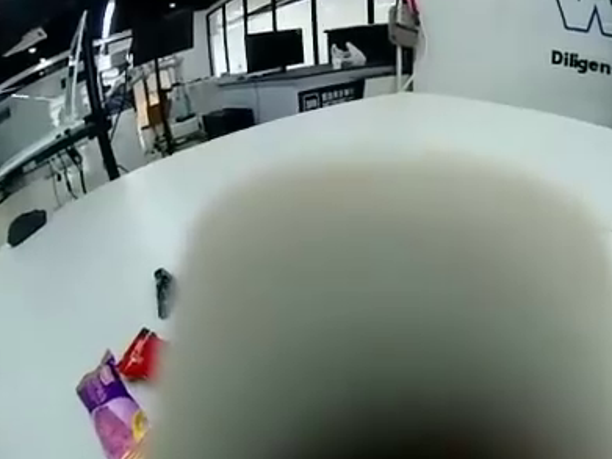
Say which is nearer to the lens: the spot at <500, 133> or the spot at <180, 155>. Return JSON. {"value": "spot at <500, 133>"}
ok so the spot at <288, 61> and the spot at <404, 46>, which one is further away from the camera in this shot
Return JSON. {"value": "spot at <288, 61>"}
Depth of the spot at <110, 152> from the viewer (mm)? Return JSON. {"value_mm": 763}
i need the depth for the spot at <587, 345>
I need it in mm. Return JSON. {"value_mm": 92}
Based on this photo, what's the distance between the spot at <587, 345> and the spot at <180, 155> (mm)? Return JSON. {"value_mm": 660}
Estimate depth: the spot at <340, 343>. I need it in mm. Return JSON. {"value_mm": 128}
